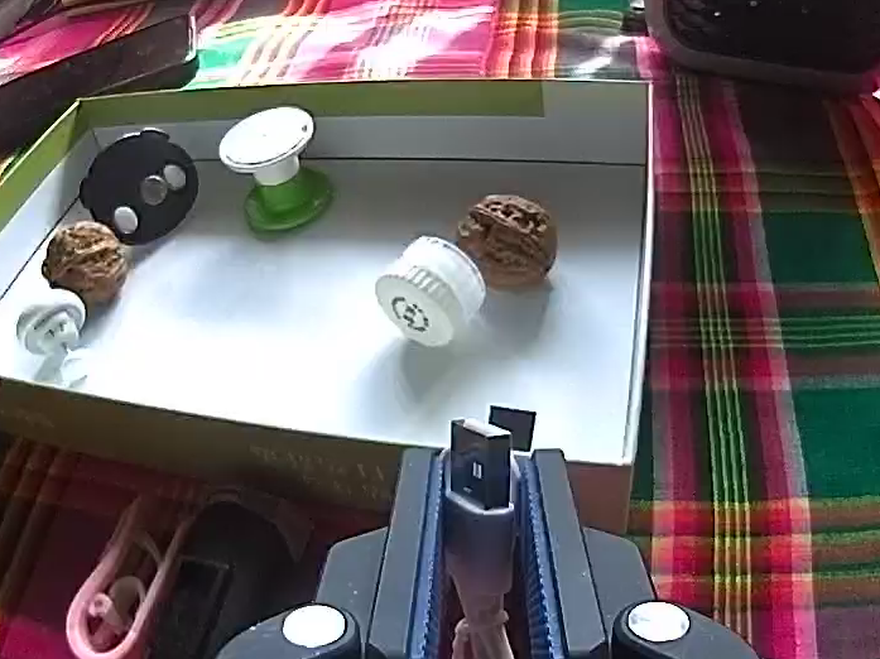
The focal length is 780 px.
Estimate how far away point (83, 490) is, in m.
0.204
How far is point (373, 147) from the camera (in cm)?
29.1
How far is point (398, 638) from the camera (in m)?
0.077
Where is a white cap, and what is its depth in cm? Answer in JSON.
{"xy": [432, 288], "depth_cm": 20.9}
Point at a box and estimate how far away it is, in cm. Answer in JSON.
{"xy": [236, 362], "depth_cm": 23.2}
